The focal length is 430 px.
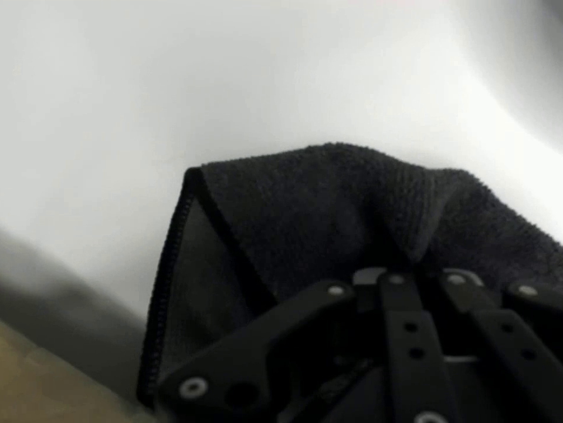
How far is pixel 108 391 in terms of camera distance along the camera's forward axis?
152 millimetres

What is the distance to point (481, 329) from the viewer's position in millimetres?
93

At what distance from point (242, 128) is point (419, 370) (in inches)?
4.99

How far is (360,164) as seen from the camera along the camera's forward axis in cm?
15.0

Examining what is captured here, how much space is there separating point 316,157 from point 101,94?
0.099 metres

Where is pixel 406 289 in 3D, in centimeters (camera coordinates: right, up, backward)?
(3.6, -2.2, -12.0)

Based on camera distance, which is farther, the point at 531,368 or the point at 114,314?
the point at 114,314

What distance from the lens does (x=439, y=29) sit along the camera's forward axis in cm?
16.8

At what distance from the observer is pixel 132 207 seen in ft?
0.619

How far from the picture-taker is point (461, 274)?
0.126 meters

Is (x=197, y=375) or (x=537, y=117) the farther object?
(x=537, y=117)

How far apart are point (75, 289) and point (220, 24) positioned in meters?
0.128

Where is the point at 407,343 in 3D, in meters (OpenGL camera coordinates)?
(0.027, -0.028, -0.090)

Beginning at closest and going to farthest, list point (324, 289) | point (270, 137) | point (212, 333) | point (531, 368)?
1. point (531, 368)
2. point (324, 289)
3. point (212, 333)
4. point (270, 137)

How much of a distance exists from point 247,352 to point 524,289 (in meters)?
0.077

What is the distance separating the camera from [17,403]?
14.2cm

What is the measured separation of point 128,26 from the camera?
0.186 meters

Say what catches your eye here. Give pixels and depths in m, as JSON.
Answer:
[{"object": "cloth", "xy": [305, 218], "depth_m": 0.154}]
